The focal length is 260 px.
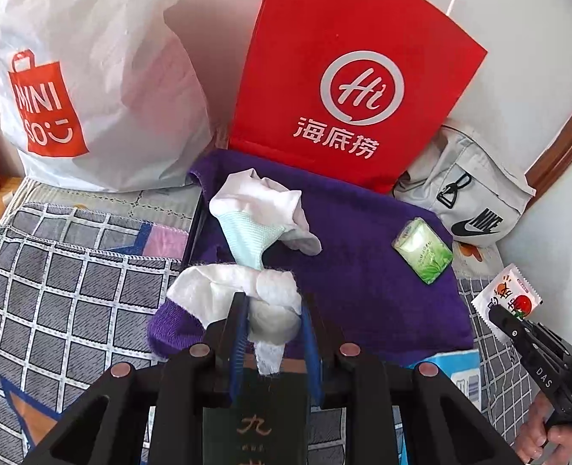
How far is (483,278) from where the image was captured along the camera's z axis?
1.274ft

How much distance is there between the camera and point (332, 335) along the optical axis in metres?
0.09

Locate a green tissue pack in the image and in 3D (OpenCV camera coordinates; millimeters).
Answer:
(421, 250), at (174, 23, 302)

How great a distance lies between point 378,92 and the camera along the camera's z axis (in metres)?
0.22

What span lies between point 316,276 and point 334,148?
5.60 inches

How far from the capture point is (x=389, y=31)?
165 millimetres

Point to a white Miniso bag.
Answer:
(85, 80)

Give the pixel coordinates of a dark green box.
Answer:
(255, 428)

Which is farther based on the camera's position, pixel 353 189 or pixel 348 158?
pixel 353 189

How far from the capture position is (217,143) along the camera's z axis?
0.29 m

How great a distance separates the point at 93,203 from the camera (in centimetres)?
22.1

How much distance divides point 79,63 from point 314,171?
0.878ft

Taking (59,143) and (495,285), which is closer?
(59,143)

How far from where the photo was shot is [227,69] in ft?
0.91

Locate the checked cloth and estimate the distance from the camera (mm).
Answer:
(56, 279), 172 mm

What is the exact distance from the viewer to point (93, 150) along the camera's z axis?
16.2cm

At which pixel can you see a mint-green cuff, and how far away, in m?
[249,235], 0.215 m

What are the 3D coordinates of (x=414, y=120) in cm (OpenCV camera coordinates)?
(14.2, -12.2, 24.4)

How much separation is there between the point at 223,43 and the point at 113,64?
0.19 m

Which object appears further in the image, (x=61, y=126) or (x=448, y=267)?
(x=448, y=267)

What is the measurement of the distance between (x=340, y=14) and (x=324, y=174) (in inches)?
7.42

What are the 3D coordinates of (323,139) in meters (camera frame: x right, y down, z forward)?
(0.041, -0.101, 0.270)

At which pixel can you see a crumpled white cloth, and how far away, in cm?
(234,288), 12.1 cm
